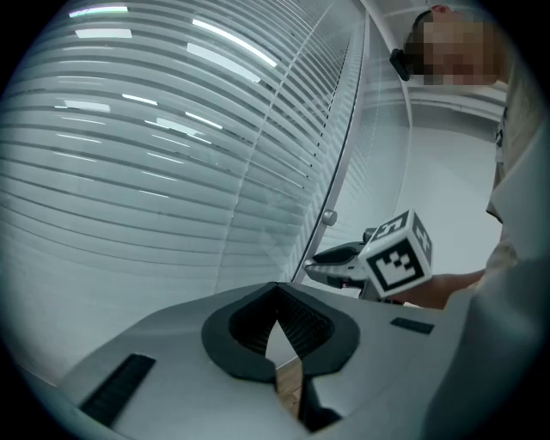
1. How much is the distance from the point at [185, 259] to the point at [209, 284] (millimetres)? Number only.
72
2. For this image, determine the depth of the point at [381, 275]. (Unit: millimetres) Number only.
123
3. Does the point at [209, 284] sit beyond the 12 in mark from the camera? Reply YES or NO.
NO
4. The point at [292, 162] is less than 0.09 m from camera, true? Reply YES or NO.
NO
